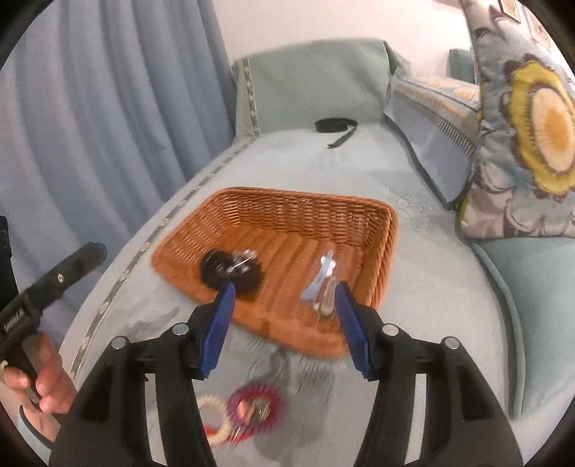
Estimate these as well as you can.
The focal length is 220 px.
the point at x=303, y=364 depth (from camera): 7 inches
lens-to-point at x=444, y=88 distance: 15 inches
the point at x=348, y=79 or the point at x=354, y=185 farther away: the point at x=348, y=79
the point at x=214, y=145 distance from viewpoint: 38 inches
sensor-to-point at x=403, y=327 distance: 8 inches
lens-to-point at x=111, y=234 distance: 20 inches
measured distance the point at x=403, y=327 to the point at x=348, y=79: 40 inches
